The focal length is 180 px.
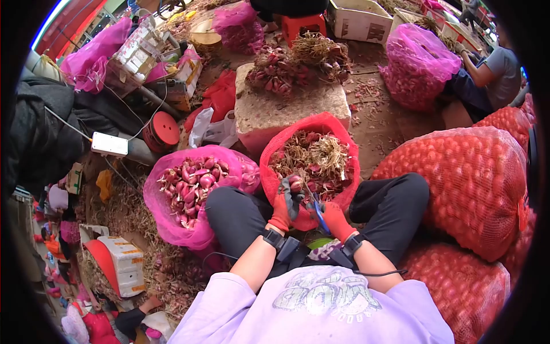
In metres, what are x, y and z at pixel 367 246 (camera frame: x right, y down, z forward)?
(0.223, 0.184, 0.342)

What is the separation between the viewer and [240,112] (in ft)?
2.242

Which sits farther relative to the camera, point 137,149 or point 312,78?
point 137,149

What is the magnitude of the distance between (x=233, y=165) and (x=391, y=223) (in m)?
0.501

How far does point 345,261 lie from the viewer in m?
0.359

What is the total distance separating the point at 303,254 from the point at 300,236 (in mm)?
377

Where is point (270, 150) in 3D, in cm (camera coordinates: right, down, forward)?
(-0.9, -5.6, 53.2)

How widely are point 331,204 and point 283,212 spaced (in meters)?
0.128

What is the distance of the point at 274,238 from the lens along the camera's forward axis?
0.415 meters

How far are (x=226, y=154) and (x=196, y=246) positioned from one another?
13.06 inches

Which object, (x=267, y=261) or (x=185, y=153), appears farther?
(x=185, y=153)

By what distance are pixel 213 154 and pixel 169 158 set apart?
16.2cm

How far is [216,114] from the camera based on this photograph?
100.5 centimetres

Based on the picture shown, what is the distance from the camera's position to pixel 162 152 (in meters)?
1.032

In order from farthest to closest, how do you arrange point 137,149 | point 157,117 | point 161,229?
point 157,117, point 137,149, point 161,229

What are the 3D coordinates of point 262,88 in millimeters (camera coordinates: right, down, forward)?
(-39, -314, 639)

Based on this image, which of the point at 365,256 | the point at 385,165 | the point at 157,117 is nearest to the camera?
the point at 365,256

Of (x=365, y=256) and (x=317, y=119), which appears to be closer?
(x=365, y=256)

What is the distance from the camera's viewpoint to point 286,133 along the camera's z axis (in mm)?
537

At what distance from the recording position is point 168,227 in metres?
0.477

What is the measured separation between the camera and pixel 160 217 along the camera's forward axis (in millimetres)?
491

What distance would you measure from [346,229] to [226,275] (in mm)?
299

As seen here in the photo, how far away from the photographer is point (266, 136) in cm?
66.9
